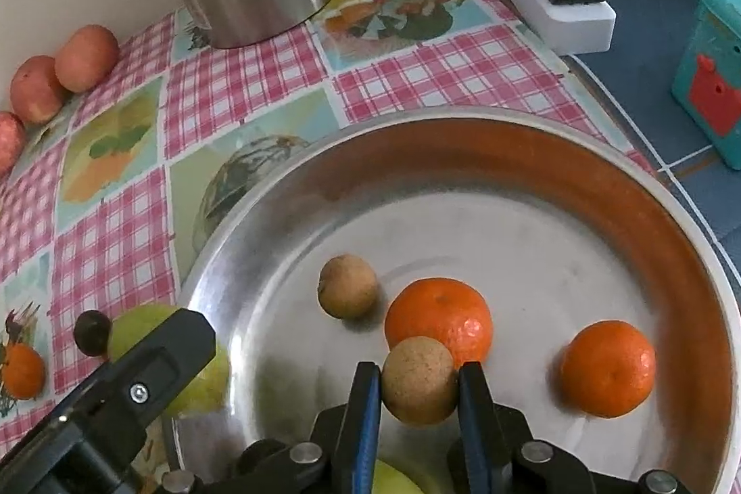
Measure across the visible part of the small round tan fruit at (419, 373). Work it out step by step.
Physical span ≈ 2.6 cm
Edges: (419, 336), (419, 425)
Span in pixels = 425 - 336 = 89 px
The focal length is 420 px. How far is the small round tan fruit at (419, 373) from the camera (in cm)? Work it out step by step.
Distance = focal length × physical span / span in pixels = 420 × 2.6 / 89 = 12.3 cm
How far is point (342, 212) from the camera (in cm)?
19.2
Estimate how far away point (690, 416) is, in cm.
13.4
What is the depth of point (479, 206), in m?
0.19
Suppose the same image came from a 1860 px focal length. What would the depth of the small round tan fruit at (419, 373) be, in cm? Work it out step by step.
Distance = focal length × physical span / span in pixels = 1860 × 2.6 / 89 = 54.3 cm
